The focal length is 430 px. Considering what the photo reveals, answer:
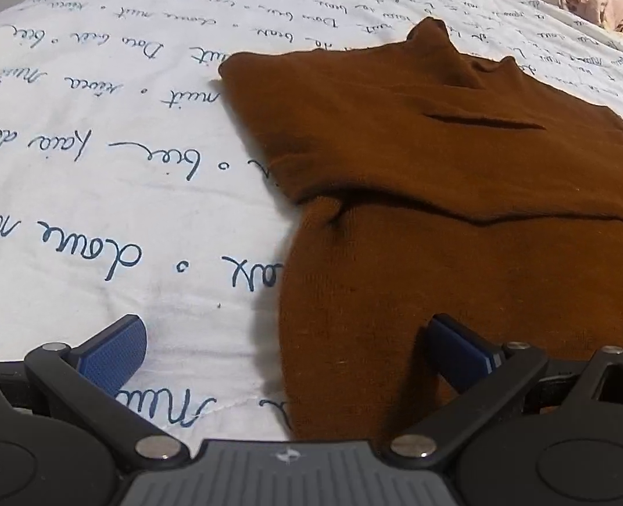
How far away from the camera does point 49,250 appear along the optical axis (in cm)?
15.3

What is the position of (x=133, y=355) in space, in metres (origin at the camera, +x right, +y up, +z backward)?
(-0.053, -0.032, -0.122)

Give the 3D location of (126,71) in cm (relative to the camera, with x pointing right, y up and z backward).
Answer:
(-12.7, 12.4, -26.2)

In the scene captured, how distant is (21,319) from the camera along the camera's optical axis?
12.9cm

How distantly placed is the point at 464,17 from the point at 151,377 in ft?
2.035

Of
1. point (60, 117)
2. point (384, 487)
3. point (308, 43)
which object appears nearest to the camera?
point (384, 487)

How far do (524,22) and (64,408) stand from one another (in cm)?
78.1

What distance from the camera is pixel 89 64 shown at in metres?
0.257

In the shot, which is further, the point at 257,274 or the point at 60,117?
the point at 60,117

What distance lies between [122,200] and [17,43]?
21.0cm

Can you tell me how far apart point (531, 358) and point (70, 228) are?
17.2 cm

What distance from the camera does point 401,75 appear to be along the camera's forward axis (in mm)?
318

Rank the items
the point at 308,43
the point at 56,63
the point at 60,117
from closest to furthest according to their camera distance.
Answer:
1. the point at 60,117
2. the point at 56,63
3. the point at 308,43

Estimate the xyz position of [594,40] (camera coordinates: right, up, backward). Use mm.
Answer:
(528, 370, -601)

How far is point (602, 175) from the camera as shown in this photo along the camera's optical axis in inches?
9.90

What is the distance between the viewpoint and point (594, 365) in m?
0.083

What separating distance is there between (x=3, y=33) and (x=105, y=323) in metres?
0.290

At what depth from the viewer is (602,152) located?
28.6cm

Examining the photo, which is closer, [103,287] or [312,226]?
[103,287]

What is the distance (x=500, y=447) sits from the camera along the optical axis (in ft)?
0.196

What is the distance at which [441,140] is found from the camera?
9.67 inches

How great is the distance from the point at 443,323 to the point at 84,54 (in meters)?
0.295

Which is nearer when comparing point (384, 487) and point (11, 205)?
point (384, 487)
